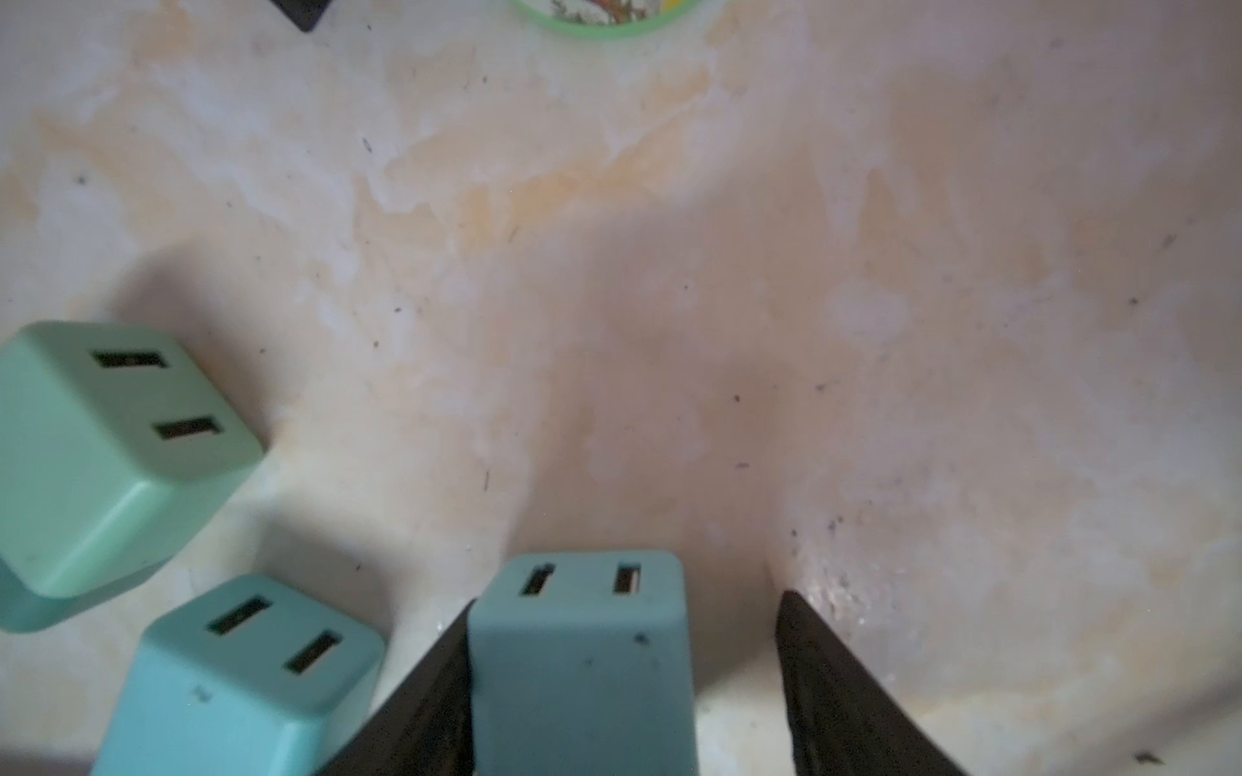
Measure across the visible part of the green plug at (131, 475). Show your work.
Physical size ≈ 5.5 cm
Opposite edges: (131, 326), (131, 587)
Size in pixels = 587 - 326 = 261 px
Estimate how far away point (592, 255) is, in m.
0.094
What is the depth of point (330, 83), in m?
0.096
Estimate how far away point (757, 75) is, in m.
0.089
